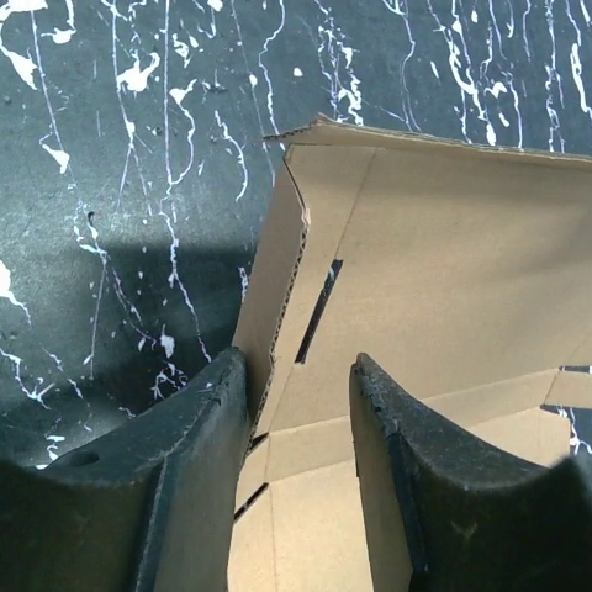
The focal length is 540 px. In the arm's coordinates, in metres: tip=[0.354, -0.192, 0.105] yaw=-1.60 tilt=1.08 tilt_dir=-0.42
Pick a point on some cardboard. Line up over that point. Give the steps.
Cardboard: pixel (527, 265)
Spot straight below the gripper: (174, 356)
Gap right in the picture ≈ 0.106 m
Gap up in the picture ≈ 0.036 m
Picture right, in the arm's axes = (cos(yaw), sin(yaw)) = (cos(-1.60), sin(-1.60)) = (-0.029, -1.000)
Picture up, in the arm's axes = (-sin(yaw), cos(yaw)) = (1.000, -0.029)
Move = gap right * picture right + gap up * picture up = 0.106 * (-0.029, -1.000) + 0.036 * (1.000, -0.029) = (0.033, -0.107) m
Target = tip + move = (0.354, -0.192) + (0.033, -0.107) = (0.387, -0.299) m
Length of the move = sqrt(0.033^2 + (-0.107)^2) = 0.112 m
Lined up already (within 0.02 m)? 0.112 >= 0.02, so no
